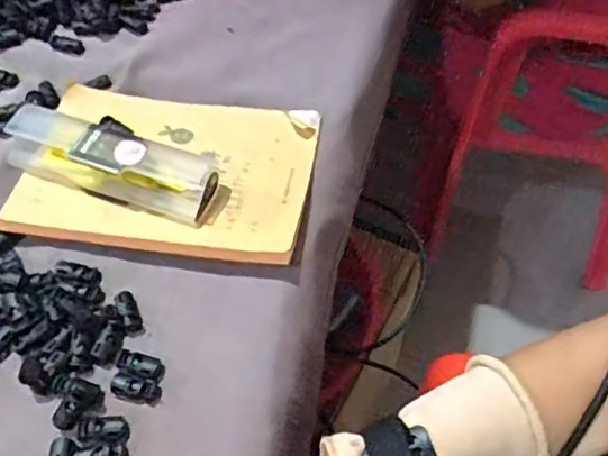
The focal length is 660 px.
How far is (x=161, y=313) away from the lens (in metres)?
0.439

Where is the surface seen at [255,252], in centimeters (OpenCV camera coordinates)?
(-3.3, 1.6, 44.9)

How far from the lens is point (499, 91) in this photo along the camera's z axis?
775 mm

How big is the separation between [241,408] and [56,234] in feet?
0.590

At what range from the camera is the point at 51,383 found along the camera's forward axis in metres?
0.403

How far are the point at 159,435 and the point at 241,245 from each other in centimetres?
13.4

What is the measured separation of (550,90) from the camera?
75.4 centimetres

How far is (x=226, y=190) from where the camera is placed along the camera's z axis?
19.17 inches

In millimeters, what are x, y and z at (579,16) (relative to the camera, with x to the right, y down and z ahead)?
(289, -223, 679)

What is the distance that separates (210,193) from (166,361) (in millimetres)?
124

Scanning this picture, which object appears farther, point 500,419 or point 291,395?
point 291,395

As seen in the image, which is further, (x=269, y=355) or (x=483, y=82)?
(x=483, y=82)

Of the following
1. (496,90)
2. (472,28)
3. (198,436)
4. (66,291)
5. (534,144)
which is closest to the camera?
(198,436)

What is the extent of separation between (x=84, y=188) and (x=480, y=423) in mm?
317

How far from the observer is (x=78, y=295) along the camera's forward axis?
17.21 inches

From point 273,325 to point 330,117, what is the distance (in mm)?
181

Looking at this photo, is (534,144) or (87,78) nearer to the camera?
(87,78)

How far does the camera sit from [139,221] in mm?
472

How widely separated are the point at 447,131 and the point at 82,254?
1.822 ft

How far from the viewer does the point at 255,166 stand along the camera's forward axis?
0.501 metres

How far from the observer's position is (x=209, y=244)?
0.458m

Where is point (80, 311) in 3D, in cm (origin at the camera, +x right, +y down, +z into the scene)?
(-14.3, 5.4, 42.9)

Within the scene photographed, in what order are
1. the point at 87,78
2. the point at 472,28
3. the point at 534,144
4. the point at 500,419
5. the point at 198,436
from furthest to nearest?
the point at 534,144 > the point at 472,28 > the point at 87,78 > the point at 198,436 > the point at 500,419
